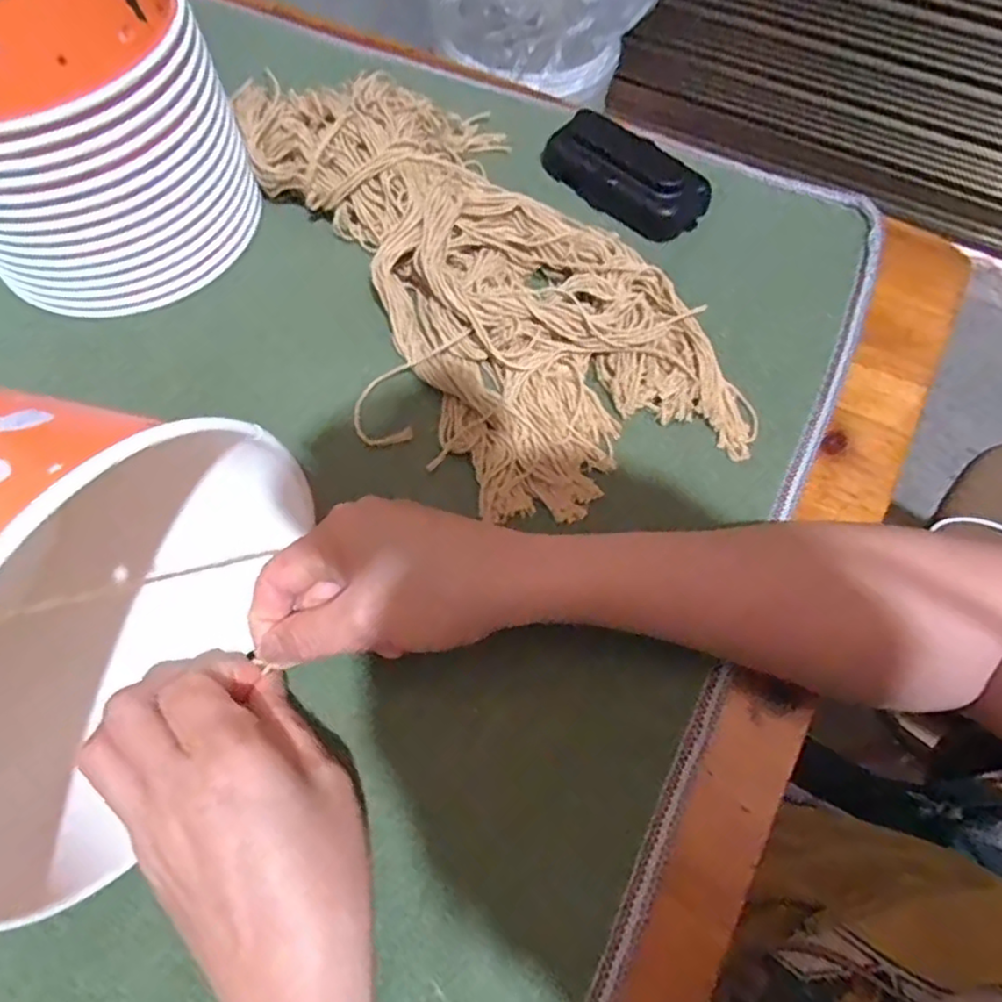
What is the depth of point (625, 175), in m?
0.402
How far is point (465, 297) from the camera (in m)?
0.353
